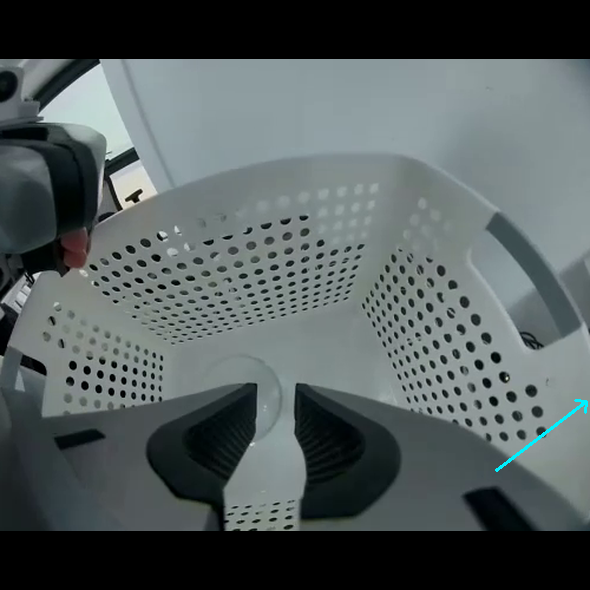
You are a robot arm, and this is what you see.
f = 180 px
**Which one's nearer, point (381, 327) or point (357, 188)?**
point (357, 188)

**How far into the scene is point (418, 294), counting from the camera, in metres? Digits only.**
0.154

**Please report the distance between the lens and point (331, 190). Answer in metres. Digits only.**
0.127

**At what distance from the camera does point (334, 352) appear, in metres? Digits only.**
0.246

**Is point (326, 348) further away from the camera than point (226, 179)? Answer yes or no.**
Yes

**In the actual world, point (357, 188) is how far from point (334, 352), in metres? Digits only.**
0.203

